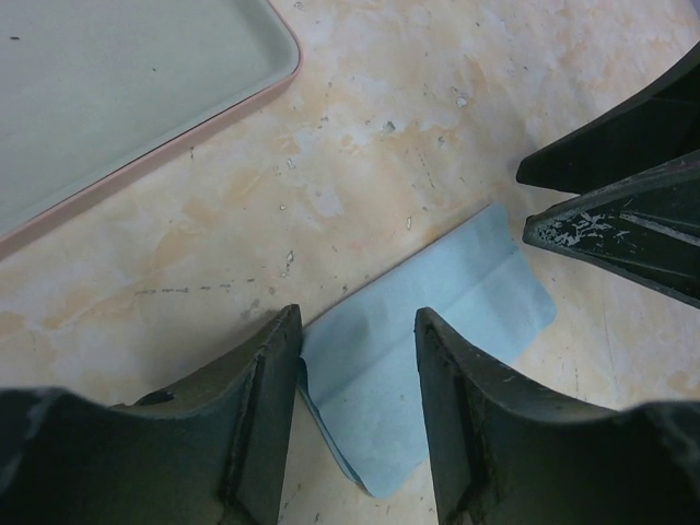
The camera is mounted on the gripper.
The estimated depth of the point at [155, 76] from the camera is 14.7 centimetres.
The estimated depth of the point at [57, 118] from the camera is 12.8 centimetres.
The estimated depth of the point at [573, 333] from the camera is 23.4 centimetres.
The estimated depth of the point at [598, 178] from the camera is 21.8 centimetres.
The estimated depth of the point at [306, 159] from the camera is 17.2 centimetres.
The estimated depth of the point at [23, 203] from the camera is 12.0 centimetres.
